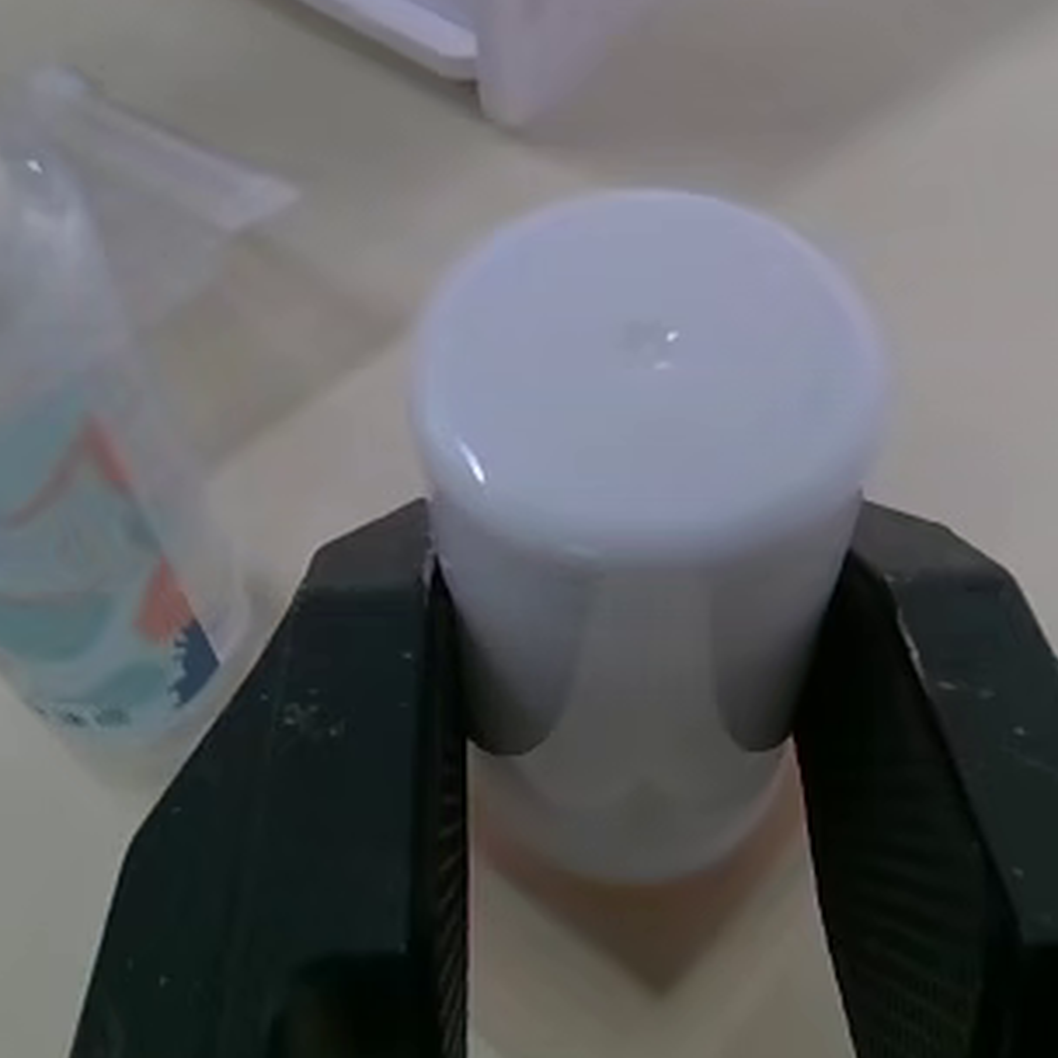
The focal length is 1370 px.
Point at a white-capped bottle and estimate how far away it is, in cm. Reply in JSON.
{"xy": [645, 502], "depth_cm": 7.1}
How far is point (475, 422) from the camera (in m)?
0.075
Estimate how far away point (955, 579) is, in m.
0.078
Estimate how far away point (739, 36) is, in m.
0.240
